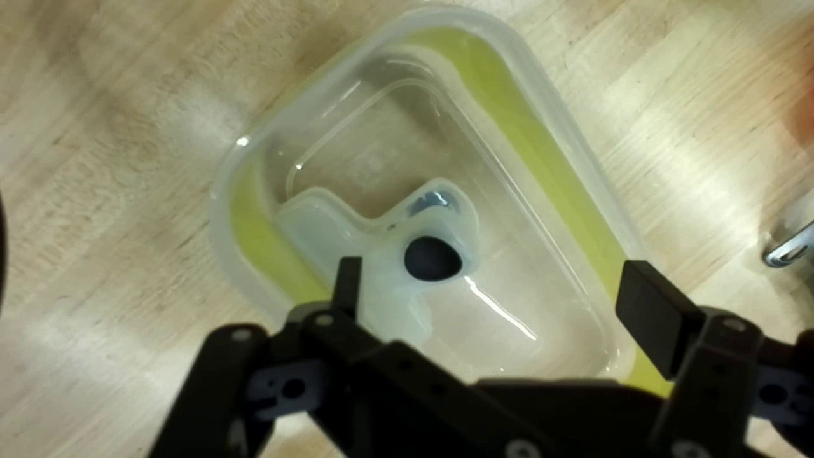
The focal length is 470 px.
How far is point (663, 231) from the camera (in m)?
0.251
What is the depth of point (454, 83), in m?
0.200
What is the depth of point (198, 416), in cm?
8.3
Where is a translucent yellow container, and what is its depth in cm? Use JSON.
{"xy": [425, 147], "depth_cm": 20.8}
